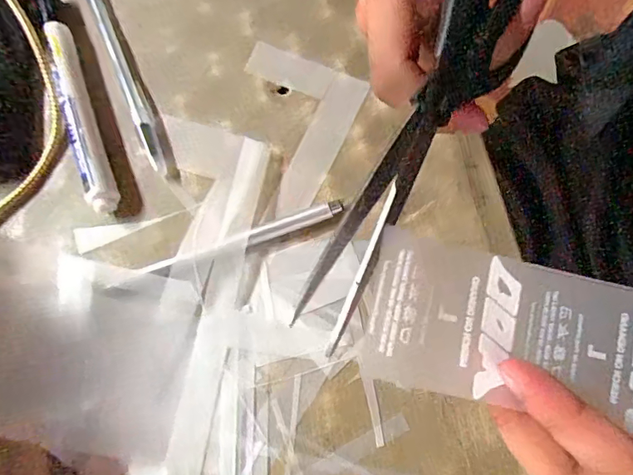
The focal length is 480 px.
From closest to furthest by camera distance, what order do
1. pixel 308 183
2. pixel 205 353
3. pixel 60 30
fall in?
pixel 205 353 → pixel 308 183 → pixel 60 30

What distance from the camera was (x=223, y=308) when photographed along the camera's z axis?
242 mm

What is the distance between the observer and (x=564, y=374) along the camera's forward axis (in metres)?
0.146

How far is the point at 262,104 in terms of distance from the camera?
280 mm

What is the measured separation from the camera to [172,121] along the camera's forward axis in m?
0.281

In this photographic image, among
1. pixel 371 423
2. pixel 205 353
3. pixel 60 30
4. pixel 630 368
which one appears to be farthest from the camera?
pixel 60 30

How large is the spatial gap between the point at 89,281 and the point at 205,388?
0.076 meters

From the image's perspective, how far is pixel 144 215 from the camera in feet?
0.883

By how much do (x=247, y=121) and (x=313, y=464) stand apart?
0.182 m

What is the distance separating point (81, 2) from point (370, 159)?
0.652 ft

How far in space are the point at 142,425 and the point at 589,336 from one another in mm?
200

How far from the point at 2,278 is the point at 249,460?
0.139m

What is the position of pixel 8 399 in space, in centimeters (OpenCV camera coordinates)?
(-12.9, 6.9, 21.5)

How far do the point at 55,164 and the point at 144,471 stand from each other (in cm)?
17.0

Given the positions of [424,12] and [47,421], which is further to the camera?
[47,421]

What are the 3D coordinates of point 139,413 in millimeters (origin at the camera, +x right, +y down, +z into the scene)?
(-83, 84, 233)

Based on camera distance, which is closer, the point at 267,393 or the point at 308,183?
the point at 267,393

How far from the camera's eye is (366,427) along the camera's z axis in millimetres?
215

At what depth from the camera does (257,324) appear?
0.239 m

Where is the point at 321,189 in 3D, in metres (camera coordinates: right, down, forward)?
(0.004, -0.025, 0.258)

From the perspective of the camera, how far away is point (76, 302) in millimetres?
242

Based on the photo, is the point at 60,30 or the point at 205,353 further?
the point at 60,30

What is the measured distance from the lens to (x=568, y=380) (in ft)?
0.478
